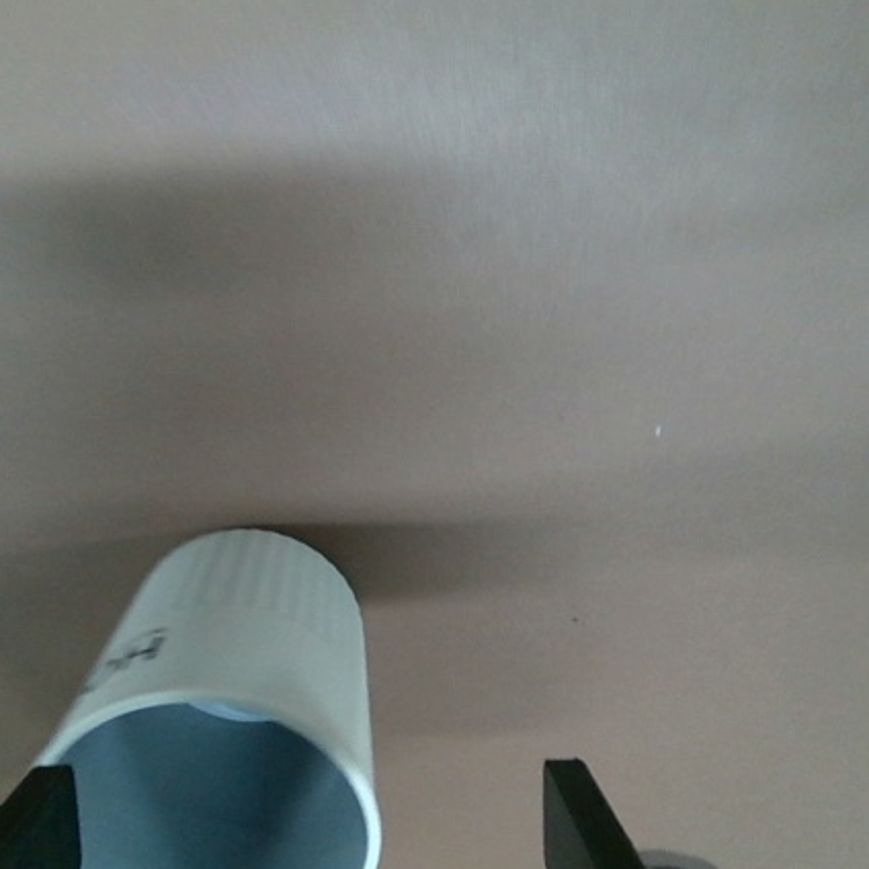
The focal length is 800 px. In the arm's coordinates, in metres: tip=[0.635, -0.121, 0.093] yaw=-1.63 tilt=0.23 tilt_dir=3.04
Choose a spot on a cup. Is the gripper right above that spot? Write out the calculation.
Cup: pixel (285, 851)
Going straight down, the gripper lands at: (318, 711)
Error right in the picture ~ -0.011 m
Error up in the picture ~ -0.054 m
Picture right, in the arm's axes = (cos(yaw), sin(yaw)) = (cos(-1.63), sin(-1.63)) = (-0.059, -0.998)
Picture up, in the arm's axes = (-sin(yaw), cos(yaw)) = (0.998, -0.059)
Move = error right * picture right + error up * picture up = -0.011 * (-0.059, -0.998) + (-0.054) * (0.998, -0.059) = (-0.053, 0.014) m
Goal = tip + move = (0.635, -0.121) + (-0.053, 0.014) = (0.582, -0.107) m
Length of the move = sqrt((-0.053)**2 + 0.014**2) = 0.055 m
Lined up (within 0.02 m)? 0.055 >= 0.02, so no
